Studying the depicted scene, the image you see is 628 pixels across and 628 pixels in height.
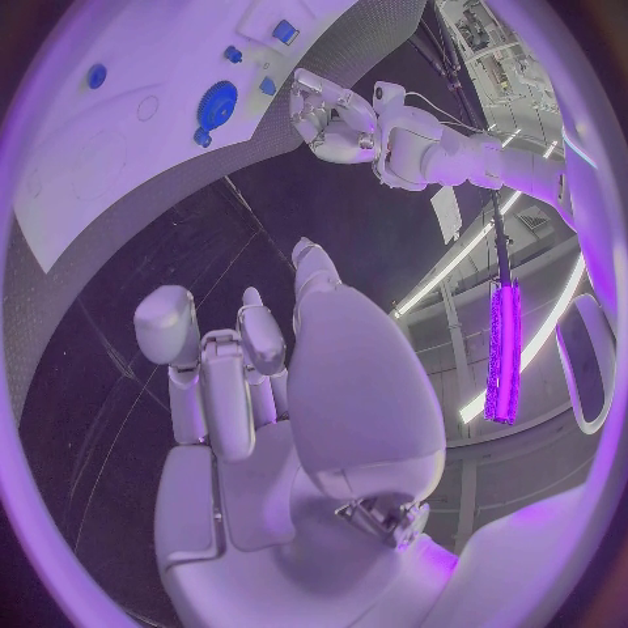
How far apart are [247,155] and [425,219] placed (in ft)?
3.751

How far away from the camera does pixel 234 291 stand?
0.836 meters

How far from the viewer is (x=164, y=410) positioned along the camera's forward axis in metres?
0.517

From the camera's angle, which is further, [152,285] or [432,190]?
[432,190]

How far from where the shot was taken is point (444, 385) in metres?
2.248

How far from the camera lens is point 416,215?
971 mm

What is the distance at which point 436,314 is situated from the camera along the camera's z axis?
2.663 m

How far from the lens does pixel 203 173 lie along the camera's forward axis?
267mm

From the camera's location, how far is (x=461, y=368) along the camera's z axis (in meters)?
1.795

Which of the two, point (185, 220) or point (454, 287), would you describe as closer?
point (185, 220)

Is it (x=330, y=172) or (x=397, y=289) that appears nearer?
(x=330, y=172)

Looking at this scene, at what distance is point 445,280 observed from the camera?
2438mm

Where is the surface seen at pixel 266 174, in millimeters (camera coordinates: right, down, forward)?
(-235, -633, 868)

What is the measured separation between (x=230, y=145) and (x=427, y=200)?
1184 mm

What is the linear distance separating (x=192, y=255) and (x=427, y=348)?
3278 mm

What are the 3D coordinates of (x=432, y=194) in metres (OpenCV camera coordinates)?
(0.820, -0.633, 0.893)

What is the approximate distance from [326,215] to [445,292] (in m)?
2.578
